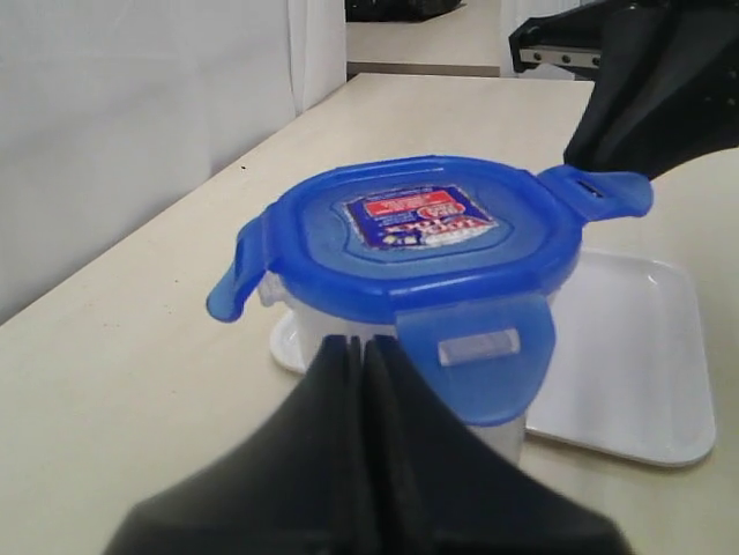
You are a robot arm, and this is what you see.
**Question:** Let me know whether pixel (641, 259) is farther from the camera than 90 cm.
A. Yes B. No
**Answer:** B. No

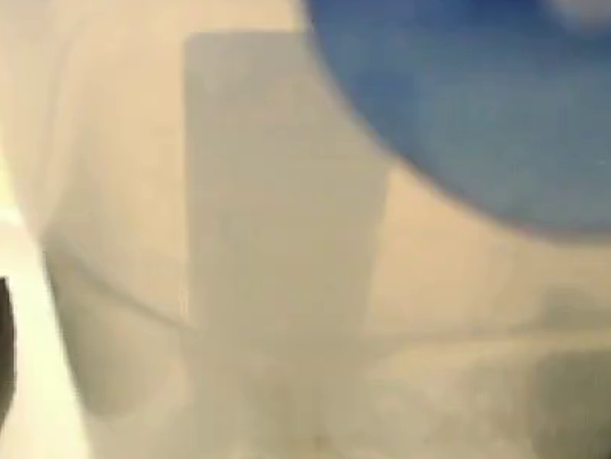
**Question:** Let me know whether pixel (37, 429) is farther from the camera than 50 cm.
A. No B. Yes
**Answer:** A. No

